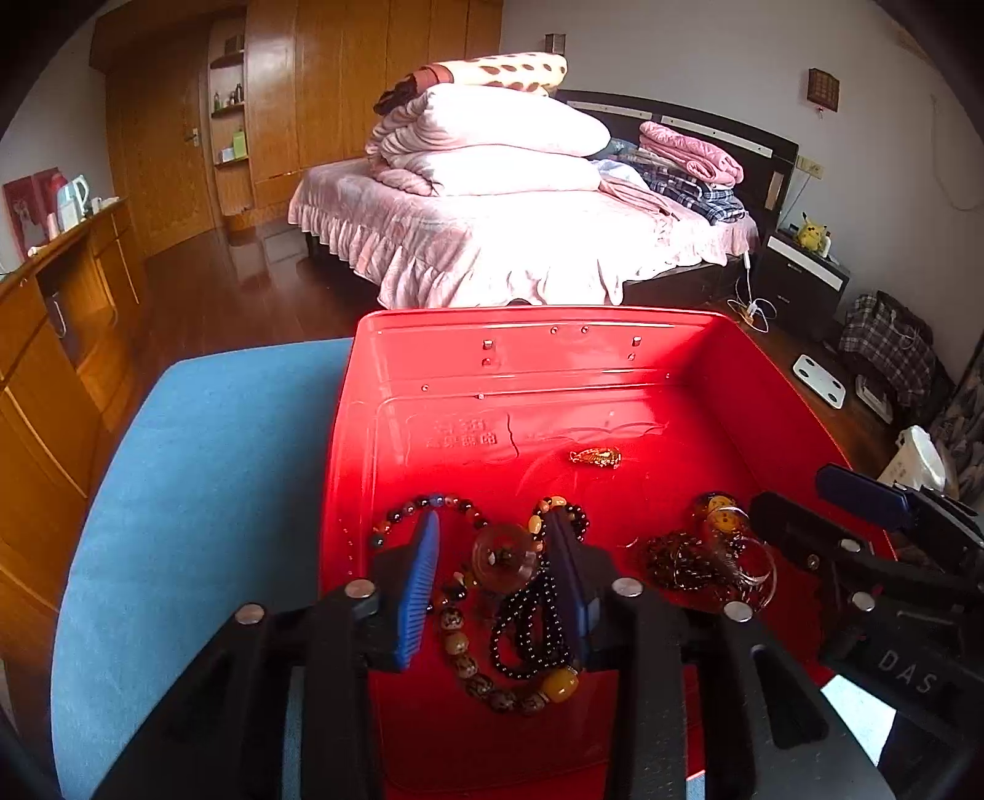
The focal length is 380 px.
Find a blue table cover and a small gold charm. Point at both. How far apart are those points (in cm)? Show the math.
Blue table cover: at (203, 468), depth ≈ 19.3 cm
Small gold charm: at (595, 457), depth ≈ 21.5 cm
Difference across the image ≈ 24.9 cm
Depth difference = 21.5 − 19.3 = 2.2 cm
Distance = √(difference across the image² + depth difference²) = √(24.9² + 2.2²) = 25.0 cm
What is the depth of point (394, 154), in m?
0.885
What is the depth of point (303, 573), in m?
0.159
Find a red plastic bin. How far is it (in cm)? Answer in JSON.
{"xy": [430, 382], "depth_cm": 23.7}
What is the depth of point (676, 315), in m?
0.228
